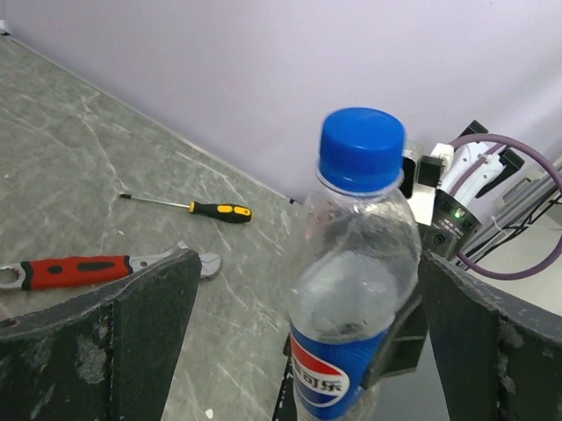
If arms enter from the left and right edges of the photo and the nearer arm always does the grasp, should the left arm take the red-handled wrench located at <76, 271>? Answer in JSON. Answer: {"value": "yes"}
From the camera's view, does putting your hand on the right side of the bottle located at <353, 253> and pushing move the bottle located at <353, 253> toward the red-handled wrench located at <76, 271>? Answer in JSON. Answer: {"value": "yes"}
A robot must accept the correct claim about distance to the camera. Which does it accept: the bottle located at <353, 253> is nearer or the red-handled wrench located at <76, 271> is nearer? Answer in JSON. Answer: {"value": "the bottle is nearer"}
